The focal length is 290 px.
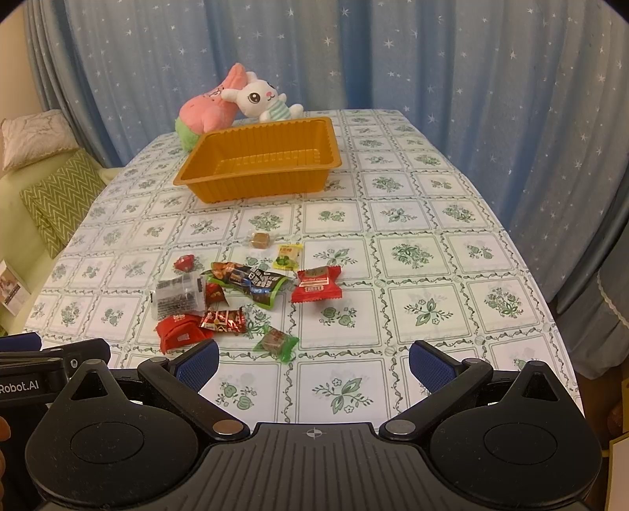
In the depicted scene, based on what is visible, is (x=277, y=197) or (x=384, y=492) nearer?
(x=384, y=492)

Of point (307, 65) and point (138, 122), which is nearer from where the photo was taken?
point (307, 65)

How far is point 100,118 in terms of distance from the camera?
1041 mm

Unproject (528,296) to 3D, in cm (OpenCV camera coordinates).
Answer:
(27.1, 3.1, 29.9)

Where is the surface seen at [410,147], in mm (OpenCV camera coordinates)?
(208, -268, 574)

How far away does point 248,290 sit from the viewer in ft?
1.096

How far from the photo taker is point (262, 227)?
16.85 inches

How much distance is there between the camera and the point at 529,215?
984 mm

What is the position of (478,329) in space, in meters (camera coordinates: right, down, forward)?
(0.180, 0.063, 0.282)

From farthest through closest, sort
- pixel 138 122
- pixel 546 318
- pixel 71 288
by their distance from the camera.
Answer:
1. pixel 138 122
2. pixel 71 288
3. pixel 546 318

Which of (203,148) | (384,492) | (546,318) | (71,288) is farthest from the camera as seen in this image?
(203,148)

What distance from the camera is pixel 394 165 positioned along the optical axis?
0.525 meters

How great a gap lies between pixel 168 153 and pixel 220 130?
23.7 centimetres

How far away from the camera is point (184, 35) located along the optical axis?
2.344 ft

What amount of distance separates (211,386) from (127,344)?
0.134m

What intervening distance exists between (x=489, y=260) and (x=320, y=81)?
0.717 meters

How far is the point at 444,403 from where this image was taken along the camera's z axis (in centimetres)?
6.4

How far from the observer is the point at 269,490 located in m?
0.040

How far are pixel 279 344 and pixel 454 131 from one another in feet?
2.992

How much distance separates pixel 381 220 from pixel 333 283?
168mm

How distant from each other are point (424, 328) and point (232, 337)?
206 millimetres

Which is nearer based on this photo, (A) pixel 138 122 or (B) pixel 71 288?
(B) pixel 71 288

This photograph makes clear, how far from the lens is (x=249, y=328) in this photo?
0.311m
